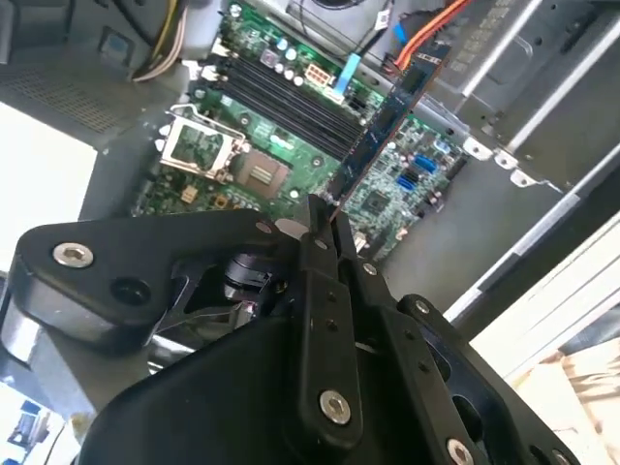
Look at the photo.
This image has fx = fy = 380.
* **camera distance difference pixel (497, 177) vs pixel (104, 249):** 233 millimetres
* **pixel (536, 369) depth from viewpoint:** 858 millimetres
* **range to pixel (51, 56):** 270 millimetres
* **depth reading for pixel (327, 255):** 118 millimetres
* **pixel (165, 152) camera range:** 331 millimetres
